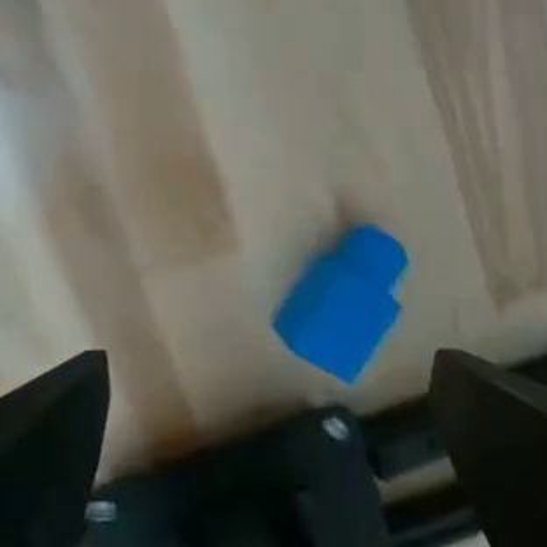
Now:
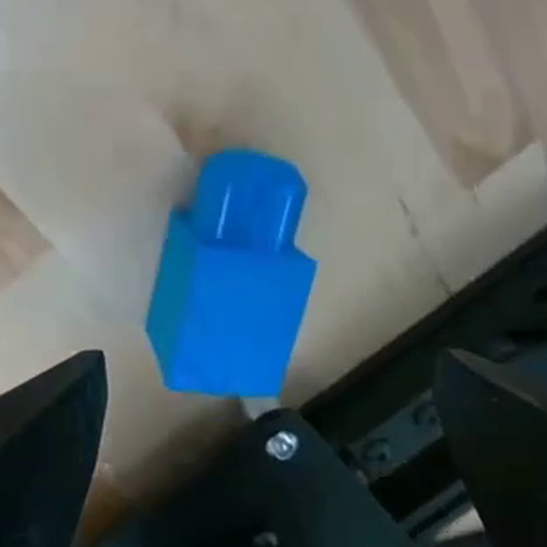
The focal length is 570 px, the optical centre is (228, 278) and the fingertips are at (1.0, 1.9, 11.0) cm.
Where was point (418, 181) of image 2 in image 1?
[467, 294]
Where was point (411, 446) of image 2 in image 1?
[421, 464]
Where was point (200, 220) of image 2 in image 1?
[339, 258]
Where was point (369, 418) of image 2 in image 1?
[400, 431]
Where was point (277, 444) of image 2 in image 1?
[331, 424]
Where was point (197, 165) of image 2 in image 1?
[344, 230]
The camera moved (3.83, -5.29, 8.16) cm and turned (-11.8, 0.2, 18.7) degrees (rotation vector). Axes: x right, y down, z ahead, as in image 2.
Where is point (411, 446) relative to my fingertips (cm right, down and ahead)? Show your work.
Same point in image 1: (421, 464)
Lens distortion: small
Without the rotation = (421, 464) rotated by (11.8, -0.2, -18.7) degrees = (442, 275)
Parallax in y = 275 - 446 = -171 px
Pixels from centre = 275 - 278 = -3 px
Depth = (focal length * move down - pixels from centre * move ahead) / parallax = (570 * (-5.29) - (-3) * 8.16) / (-171) = (-3015.3 - (-24.48)) / (-171) = -2990.82 / (-171) = 17.5 cm
Right of the camera = (x - centre x) * depth / focal length = (411 - 228) * 17.5 / 570 = 5.6 cm
Down from the camera = (y - centre y) * depth / focal length = (446 - 278) * 17.5 / 570 = 5.2 cm
From the fingertips = (right, down, depth) - fingertips = (5.6, 5.2, 17.5) - (1.0, 1.9, 11.0) = (4.6, 3.3, 6.5) cm
Would the fingertips close on that exact spot? no
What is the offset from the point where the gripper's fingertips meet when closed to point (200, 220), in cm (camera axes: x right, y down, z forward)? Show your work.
Same point in image 1: (339, 258)
Lens distortion: small
Without the rotation = (339, 258) rotated by (11.8, -0.2, -18.7) degrees = (309, 104)
Parallax in y = 104 - 220 = -116 px
Pixels from centre = 104 - 278 = -174 px
Depth = (focal length * move down - pixels from centre * move ahead) / parallax = (570 * (-5.29) - (-174) * 8.16) / (-116) = (-3015.3 - (-1419.84)) / (-116) = -1595.46 / (-116) = 13.8 cm
Right of the camera = (x - centre x) * depth / focal length = (200 - 228) * 13.8 / 570 = -0.7 cm
Down from the camera = (y - centre y) * depth / focal length = (220 - 278) * 13.8 / 570 = -1.4 cm
From the fingertips = (right, down, depth) - fingertips = (-0.7, -1.4, 13.8) - (1.0, 1.9, 11.0) = (-1.7, -3.3, 2.8) cm
Would the fingertips close on that exact spot? no
